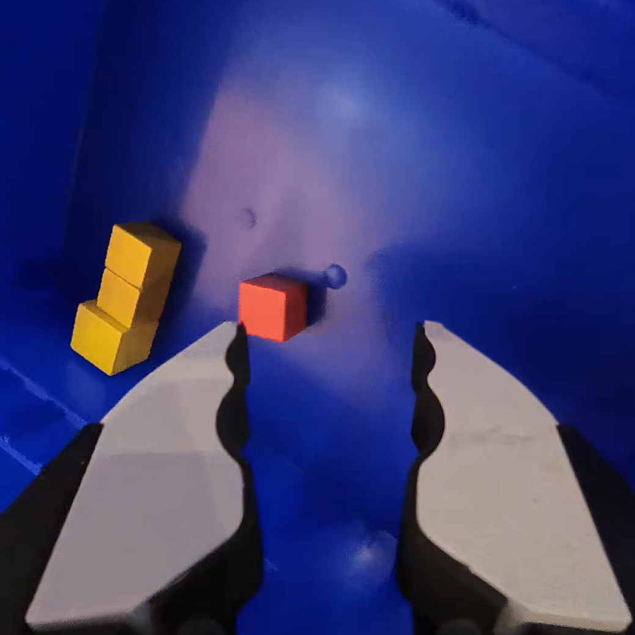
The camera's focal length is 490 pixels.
**What depth does the camera see the surface at (119, 501) at, in centimeters? Round it. Write numbers in words.**
Seven centimetres

**At what distance from the camera does the surface at (21, 431) appear, in centimeters? Round it. Write numbers in words.**
Nineteen centimetres

**hey which is further back, the surface at (421, 597) or the surface at (53, 12)**
The surface at (53, 12)

**What's the camera's distance to the surface at (369, 330), in centimeters? Round it. Write numbers in words.**
Twenty centimetres

**Find the distance between the surface at (119, 286) and the camera. In centimeters, please. Round it. Write numbers in words.**
Twenty-one centimetres

**What is the Euclidean distance between the surface at (21, 431) and the surface at (119, 286), in centimeters? Round it. Write numbers in words.**
Seven centimetres

**Depth reading at the surface at (116, 240), in centimeters? Round it. Write numbers in words.**
Twenty-one centimetres

**What's the spatial distance between the surface at (421, 597) and the surface at (53, 12), in centimeters? Round it. Write numbers in words.**
Twenty-two centimetres

